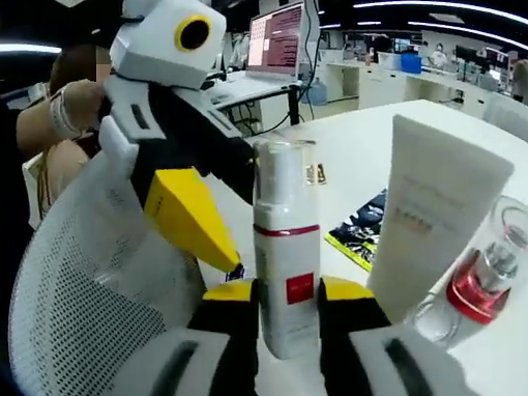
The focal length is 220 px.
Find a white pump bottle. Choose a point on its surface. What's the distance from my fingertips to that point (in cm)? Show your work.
Where the fingertips would meet: pixel (309, 270), depth ~ 12.8 cm
White pump bottle: pixel (285, 245), depth ~ 9.1 cm
Forward = object depth - fingertip depth = 9.1 - 12.8 = -3.7 cm
Right of the fingertips ~ -1.4 cm
Down from the fingertips ~ -2.8 cm
Straight-line distance = sqrt(forward**2 + right**2 + down**2) = sqrt((-3.7)**2 + (-1.4)**2 + (-2.8)**2) = 4.8 cm
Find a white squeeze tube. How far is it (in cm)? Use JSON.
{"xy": [433, 214], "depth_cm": 8.4}
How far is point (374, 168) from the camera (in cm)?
40.0
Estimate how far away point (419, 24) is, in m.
3.594
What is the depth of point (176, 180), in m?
0.079
